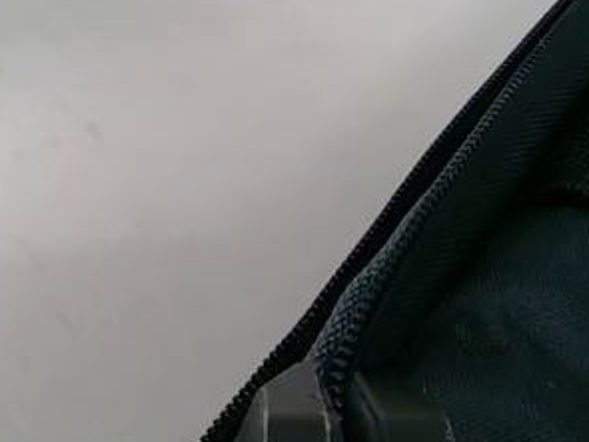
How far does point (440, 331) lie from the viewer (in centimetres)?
10.4

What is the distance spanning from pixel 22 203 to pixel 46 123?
0.018 metres

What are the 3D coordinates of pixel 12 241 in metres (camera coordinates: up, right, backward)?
(-0.003, -0.048, -0.132)

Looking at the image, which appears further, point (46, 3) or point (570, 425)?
point (46, 3)

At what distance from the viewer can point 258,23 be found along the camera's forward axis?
0.171m

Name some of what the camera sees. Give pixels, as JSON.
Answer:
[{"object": "zipper", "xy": [252, 391]}]

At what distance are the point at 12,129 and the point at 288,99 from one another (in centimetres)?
5.3

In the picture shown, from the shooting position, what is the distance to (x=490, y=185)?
111 mm

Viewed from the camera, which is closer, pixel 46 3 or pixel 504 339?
pixel 504 339

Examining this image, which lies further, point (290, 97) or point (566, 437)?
point (290, 97)

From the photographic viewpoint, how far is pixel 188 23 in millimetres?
168

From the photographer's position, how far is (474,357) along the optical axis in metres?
0.103

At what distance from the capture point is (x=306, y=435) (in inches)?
2.83

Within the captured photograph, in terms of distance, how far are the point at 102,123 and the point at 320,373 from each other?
0.261 feet

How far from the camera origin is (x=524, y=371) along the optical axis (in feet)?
0.336

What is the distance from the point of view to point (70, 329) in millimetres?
124

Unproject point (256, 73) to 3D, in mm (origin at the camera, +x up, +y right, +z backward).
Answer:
(29, -8, -162)
